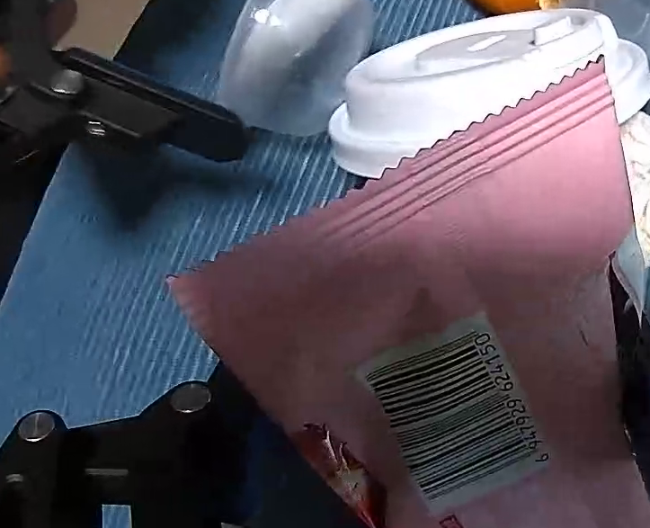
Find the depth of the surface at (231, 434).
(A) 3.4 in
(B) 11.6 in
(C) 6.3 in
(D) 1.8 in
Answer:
(A)
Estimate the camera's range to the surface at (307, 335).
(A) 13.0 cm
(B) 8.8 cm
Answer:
(B)
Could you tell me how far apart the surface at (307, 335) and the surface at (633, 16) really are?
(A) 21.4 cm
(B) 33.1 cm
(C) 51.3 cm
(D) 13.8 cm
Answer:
(D)
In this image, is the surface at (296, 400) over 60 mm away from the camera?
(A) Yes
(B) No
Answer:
(A)
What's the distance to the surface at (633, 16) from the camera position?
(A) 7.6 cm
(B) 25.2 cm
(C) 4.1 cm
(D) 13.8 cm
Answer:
(D)
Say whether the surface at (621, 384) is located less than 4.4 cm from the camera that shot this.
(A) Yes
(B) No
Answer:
(B)
